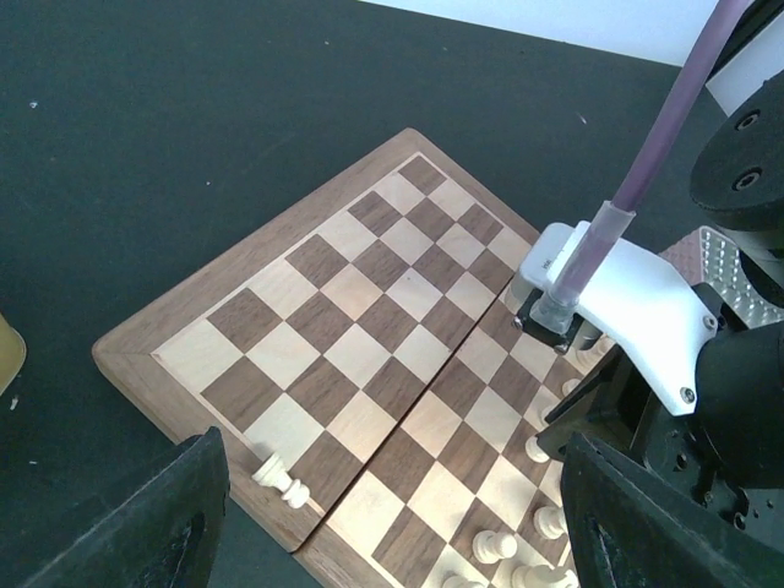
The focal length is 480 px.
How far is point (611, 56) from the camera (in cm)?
66.4
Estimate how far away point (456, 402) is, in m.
0.291
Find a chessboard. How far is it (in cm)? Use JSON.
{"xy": [303, 346], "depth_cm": 27.5}
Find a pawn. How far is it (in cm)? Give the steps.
Position in the image: (271, 477)
Edges: (263, 464), (303, 504)
Size in pixels = √((303 - 263)² + (504 - 464)²) = 57 px
True size ≈ 2.8 cm
Depth = focal length × true size / size in pixels = 480 × 2.8 / 57 = 23.6 cm
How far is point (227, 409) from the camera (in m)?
0.245
